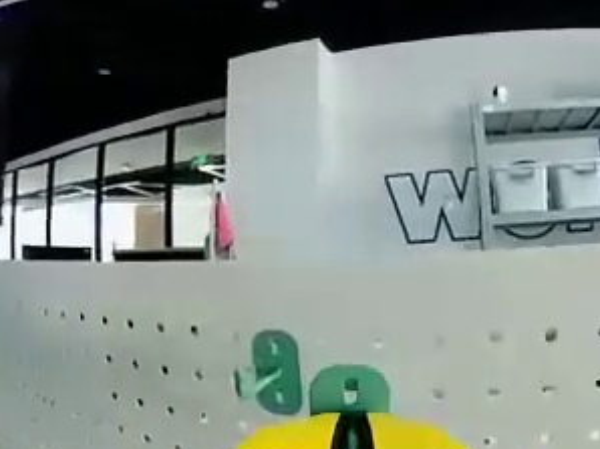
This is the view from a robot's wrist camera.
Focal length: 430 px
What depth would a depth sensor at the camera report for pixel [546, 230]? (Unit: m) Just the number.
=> 2.32
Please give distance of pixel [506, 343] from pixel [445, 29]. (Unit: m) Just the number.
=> 3.04
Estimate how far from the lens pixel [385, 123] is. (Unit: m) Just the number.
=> 2.77
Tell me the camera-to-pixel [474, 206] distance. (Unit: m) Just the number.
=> 2.51
